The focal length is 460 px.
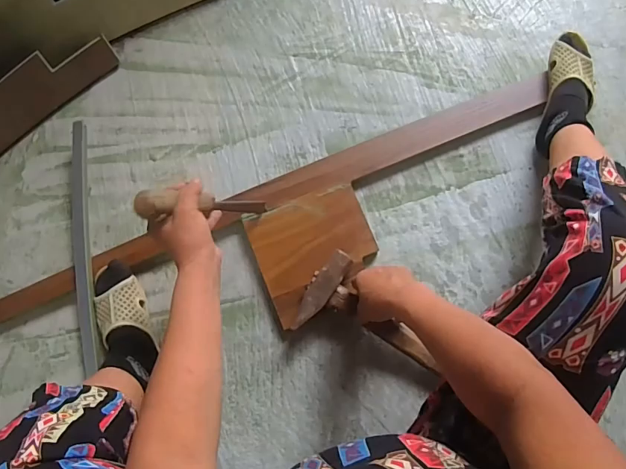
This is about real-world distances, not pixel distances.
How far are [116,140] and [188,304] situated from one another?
44.1cm

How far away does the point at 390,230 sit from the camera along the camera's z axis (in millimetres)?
681

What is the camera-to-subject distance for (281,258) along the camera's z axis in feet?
2.15

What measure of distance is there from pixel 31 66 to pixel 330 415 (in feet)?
2.61

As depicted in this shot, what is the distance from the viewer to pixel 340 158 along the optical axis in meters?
0.70

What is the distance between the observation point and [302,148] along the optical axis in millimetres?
714

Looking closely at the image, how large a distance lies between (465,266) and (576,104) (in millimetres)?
314

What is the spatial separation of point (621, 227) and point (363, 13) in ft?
1.99

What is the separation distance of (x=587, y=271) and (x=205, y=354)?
360 mm

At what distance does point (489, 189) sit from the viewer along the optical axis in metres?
0.69

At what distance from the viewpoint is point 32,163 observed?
2.450 ft

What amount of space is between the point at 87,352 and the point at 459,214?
0.61m

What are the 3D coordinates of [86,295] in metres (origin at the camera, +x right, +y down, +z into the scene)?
(-0.350, 0.098, 0.648)

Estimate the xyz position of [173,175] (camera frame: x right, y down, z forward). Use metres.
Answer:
(-0.225, -0.095, 0.717)

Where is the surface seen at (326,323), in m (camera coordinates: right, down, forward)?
(0.020, 0.127, 0.646)

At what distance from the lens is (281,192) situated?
68.0cm

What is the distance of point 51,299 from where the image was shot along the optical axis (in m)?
0.69

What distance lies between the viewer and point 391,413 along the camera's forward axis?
0.63 meters
